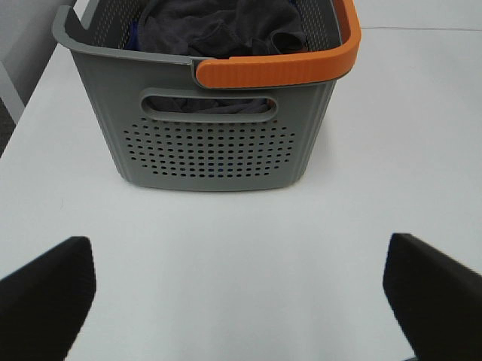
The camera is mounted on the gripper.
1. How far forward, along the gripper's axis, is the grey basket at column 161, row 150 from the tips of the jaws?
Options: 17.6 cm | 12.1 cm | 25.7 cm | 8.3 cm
25.7 cm
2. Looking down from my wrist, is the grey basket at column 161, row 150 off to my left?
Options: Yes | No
Yes
